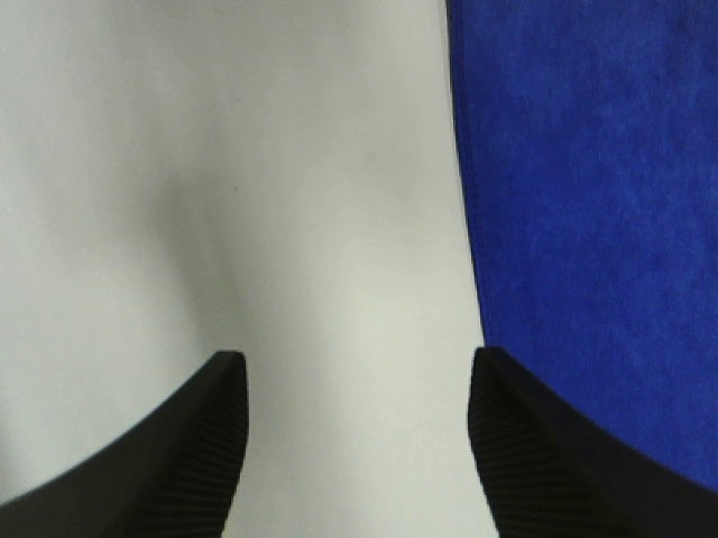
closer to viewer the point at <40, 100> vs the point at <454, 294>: The point at <40, 100>
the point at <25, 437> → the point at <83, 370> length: 0.034 metres
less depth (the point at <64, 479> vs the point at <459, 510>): The point at <64, 479>
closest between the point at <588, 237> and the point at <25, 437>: The point at <25, 437>
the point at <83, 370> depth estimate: 0.210 metres
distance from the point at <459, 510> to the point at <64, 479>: 0.235 metres
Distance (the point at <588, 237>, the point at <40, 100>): 0.222 metres
